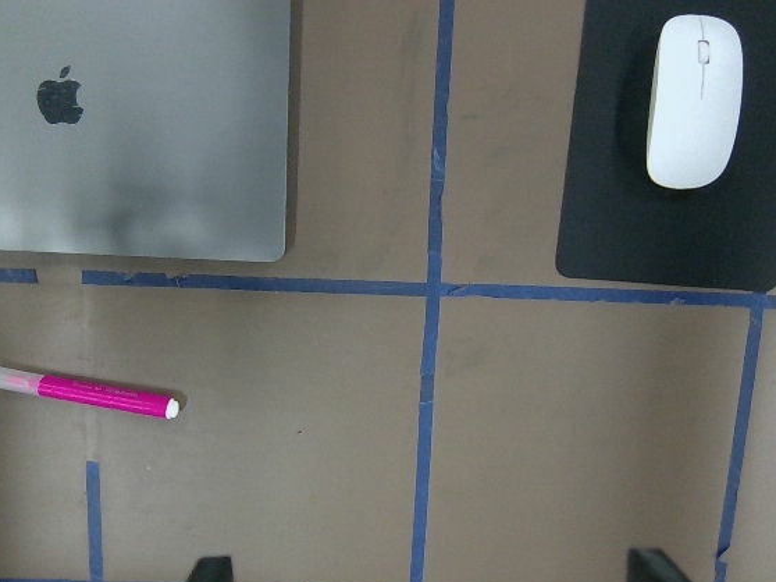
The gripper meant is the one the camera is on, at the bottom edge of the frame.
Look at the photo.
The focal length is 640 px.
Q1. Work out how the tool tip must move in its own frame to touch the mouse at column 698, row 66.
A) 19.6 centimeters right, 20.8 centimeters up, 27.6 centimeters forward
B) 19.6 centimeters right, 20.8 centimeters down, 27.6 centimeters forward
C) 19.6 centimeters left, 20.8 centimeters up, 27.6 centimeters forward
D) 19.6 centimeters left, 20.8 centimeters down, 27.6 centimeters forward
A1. A

